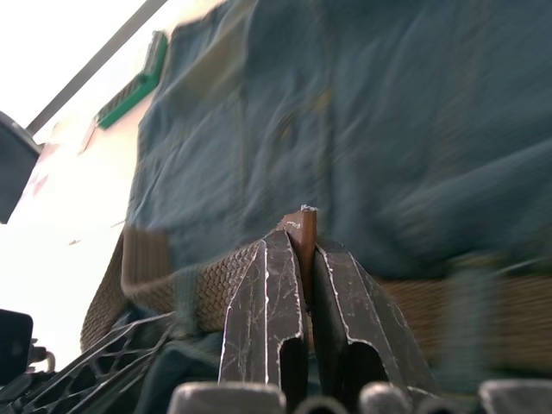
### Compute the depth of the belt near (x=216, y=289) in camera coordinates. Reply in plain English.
The distance from the camera to the belt near (x=216, y=289) is 15.3cm.

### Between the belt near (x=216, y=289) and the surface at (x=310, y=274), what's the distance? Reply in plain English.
Measured in 3D, the distance from the belt near (x=216, y=289) to the surface at (x=310, y=274) is 8.1cm.

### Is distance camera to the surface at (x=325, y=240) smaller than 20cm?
Yep.

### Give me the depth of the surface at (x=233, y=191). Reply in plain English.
Looking through the camera, the surface at (x=233, y=191) is about 23.8cm away.

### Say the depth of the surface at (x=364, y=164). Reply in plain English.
Along the camera's viewing axis, the surface at (x=364, y=164) is 17.6cm out.

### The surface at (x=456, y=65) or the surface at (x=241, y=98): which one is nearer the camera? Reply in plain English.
Looking at the surface at (x=456, y=65) and the surface at (x=241, y=98), what sits nearer the lens is the surface at (x=456, y=65).

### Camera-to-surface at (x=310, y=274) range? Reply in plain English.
The surface at (x=310, y=274) has a depth from the camera of 8.3cm.

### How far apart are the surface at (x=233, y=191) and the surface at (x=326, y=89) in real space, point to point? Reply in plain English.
The distance separating the surface at (x=233, y=191) and the surface at (x=326, y=89) is roughly 9.2cm.

